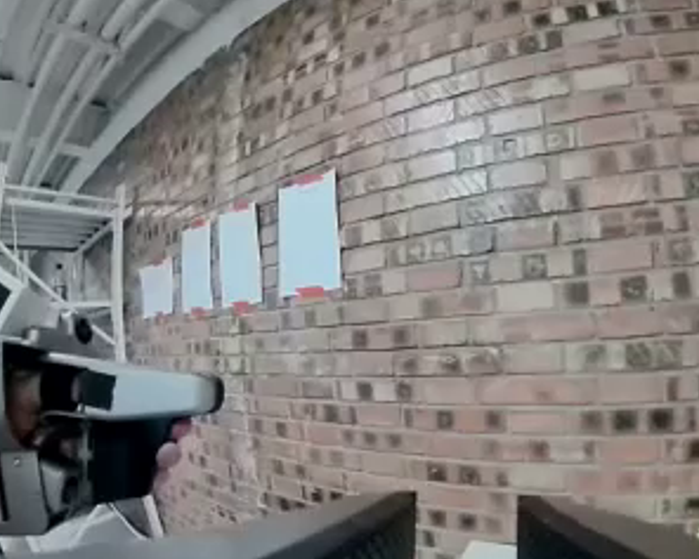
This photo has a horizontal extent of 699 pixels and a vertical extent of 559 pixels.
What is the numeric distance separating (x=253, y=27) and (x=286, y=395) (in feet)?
4.219

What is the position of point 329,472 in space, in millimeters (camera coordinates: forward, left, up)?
(882, 76, -501)

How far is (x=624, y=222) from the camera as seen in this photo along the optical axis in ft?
1.610

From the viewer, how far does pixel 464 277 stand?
0.679 m

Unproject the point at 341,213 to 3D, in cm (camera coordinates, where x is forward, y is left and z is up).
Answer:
(88.7, 2.3, 16.0)

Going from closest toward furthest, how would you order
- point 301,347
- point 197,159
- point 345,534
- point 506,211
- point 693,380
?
point 345,534 < point 693,380 < point 506,211 < point 301,347 < point 197,159

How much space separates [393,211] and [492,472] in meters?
0.604

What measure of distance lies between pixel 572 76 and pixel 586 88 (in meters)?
0.041

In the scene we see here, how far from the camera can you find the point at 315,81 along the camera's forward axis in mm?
997

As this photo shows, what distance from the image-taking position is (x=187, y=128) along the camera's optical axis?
1440 millimetres

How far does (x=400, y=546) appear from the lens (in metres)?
0.089

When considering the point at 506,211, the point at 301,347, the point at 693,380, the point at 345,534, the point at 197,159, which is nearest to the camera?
the point at 345,534

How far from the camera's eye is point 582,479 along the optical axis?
0.497 metres

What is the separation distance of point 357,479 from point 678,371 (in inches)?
30.17

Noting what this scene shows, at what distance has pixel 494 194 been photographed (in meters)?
0.650

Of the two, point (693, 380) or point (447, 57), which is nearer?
point (693, 380)

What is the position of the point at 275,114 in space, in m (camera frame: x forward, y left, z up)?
(1.090, 0.242, 0.495)

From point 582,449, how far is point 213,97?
160.8 cm

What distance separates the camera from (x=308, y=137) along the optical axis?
98.5 cm

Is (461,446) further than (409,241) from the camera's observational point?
No

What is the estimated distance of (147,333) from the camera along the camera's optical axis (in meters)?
1.548

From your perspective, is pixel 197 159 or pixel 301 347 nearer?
pixel 301 347

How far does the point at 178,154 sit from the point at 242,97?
0.420 metres
